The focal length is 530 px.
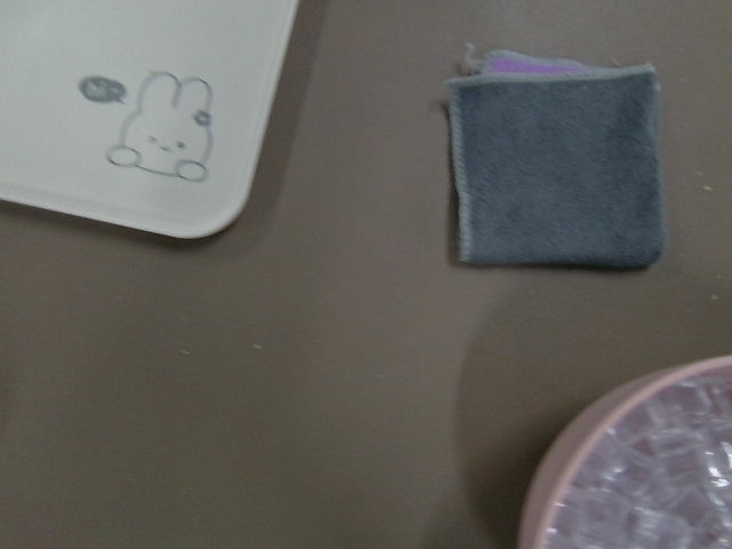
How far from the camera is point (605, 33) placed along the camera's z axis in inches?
13.32

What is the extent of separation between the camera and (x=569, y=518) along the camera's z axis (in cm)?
25.3

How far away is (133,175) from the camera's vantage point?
31.6 cm

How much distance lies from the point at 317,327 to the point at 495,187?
0.444ft

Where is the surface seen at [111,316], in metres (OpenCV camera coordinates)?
(-0.150, 0.025, 0.310)

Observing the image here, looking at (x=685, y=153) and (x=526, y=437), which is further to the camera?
(x=685, y=153)

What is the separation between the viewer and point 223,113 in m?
0.322

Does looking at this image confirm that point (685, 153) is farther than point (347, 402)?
Yes

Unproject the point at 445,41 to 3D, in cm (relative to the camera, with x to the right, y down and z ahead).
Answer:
(4.9, -14.6, 33.3)

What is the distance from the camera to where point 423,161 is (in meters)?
0.325

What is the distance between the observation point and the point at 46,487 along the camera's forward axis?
29.9 cm

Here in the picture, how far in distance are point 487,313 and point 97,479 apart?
0.245 meters

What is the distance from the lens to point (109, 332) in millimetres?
309

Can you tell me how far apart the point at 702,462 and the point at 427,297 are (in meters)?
0.161

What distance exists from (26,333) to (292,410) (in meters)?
0.161

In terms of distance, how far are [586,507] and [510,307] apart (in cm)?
11.4

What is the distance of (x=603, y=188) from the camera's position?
1.043 ft

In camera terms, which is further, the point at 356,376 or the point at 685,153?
the point at 685,153

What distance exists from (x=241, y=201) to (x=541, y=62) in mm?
202

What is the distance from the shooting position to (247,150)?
320 millimetres

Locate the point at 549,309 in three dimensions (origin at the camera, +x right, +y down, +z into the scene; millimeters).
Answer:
(110, 22, 320)
